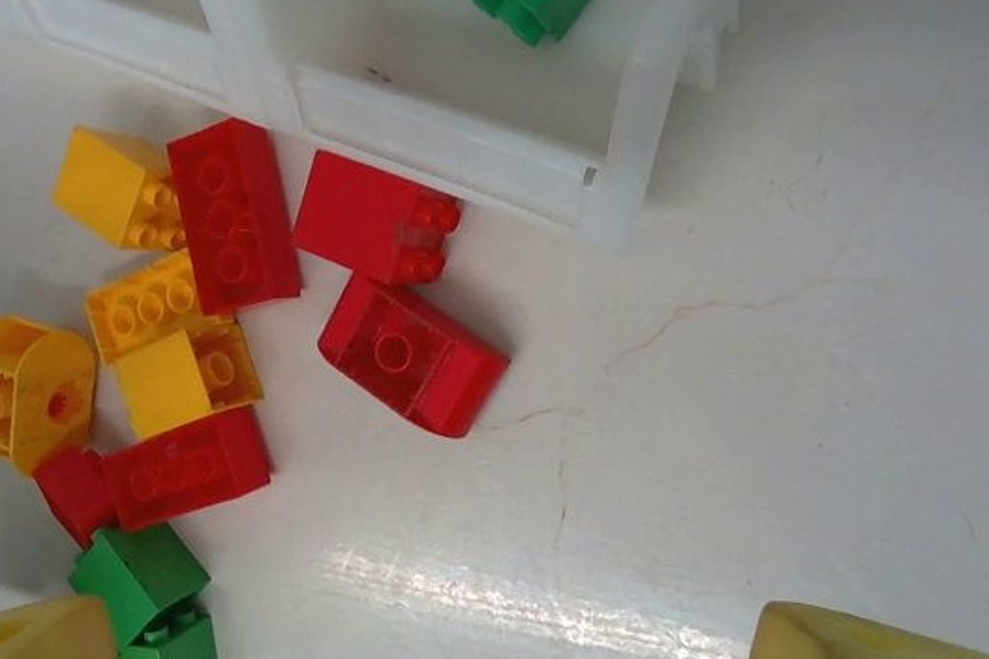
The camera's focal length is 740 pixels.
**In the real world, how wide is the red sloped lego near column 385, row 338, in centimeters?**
3.4

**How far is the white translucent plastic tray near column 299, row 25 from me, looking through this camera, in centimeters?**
21.3

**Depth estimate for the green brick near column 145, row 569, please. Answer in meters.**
0.290

